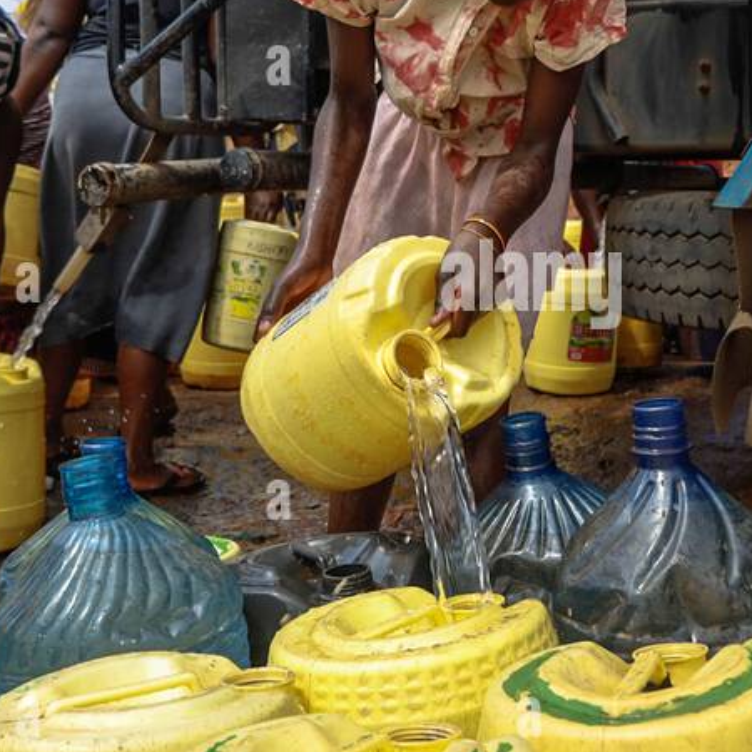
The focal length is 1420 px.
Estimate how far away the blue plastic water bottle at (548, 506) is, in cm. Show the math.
Edges: (546, 416), (496, 592)
Real size ≈ 33.3 cm
Size in the image = √((546 − 496)² + (592 − 416)²) = 183 px
Distance from the camera = focal length × real size ÷ size in the image = 1420 × 33.3 ÷ 183 = 258.4 cm
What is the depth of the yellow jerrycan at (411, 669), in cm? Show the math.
Edges: (277, 630), (545, 650)
Real size ≈ 31.5 cm
Size in the image = √((545 − 277)² + (650 − 630)²) = 269 px
Distance from the camera = focal length × real size ÷ size in the image = 1420 × 31.5 ÷ 269 = 166.3 cm
